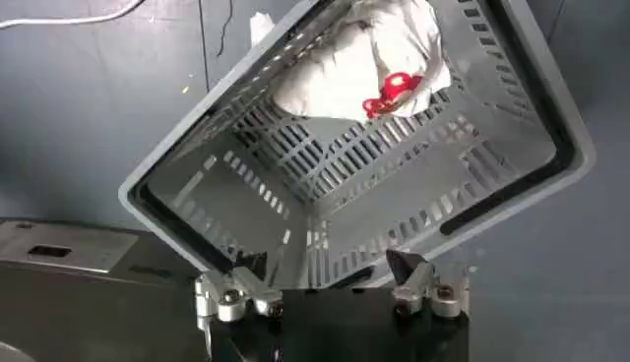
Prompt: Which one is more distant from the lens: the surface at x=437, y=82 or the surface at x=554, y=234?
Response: the surface at x=554, y=234

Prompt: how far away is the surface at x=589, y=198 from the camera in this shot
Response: ~16.7 inches

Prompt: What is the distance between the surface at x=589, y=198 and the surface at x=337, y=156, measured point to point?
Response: ~13.3 inches

